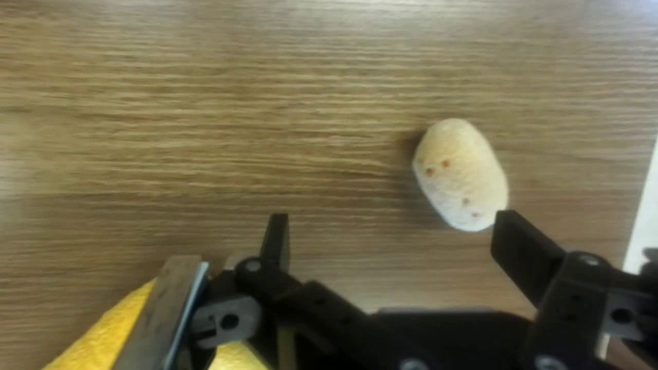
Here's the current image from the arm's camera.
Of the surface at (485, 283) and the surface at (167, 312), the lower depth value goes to the surface at (167, 312).
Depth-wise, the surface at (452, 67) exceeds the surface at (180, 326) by 0.103 m.
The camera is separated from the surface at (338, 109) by 0.191 m.
